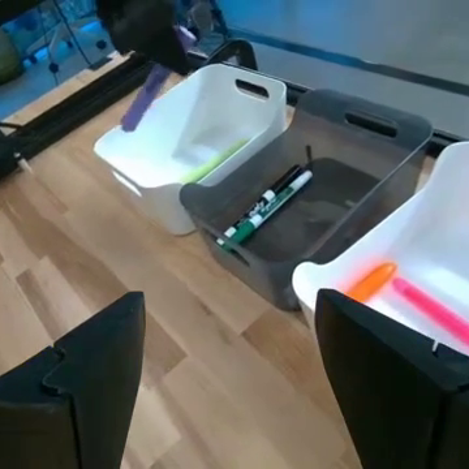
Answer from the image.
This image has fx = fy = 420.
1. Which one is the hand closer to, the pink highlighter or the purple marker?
The pink highlighter
